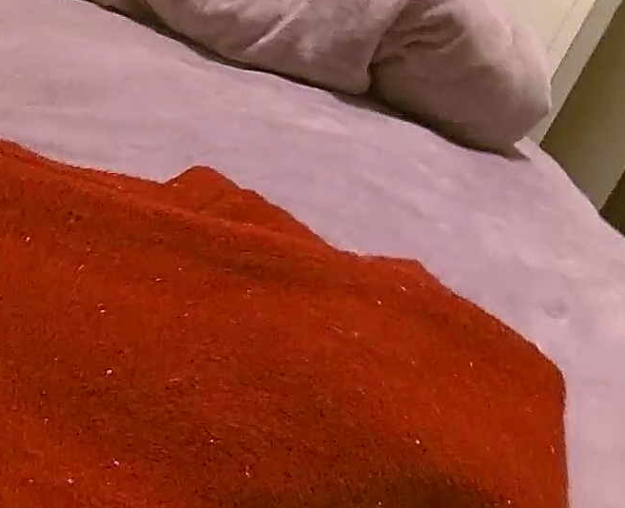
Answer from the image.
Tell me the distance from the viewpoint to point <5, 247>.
0.189 m.
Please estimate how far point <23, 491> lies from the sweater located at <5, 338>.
0.046 m.
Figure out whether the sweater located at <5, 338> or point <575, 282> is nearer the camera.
The sweater located at <5, 338>.
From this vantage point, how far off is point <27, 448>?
0.138 m.
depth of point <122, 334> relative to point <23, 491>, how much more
0.049 m.
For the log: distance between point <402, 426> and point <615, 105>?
3.769 m.
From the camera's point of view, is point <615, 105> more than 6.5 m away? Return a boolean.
False
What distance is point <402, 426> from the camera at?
0.174 m.
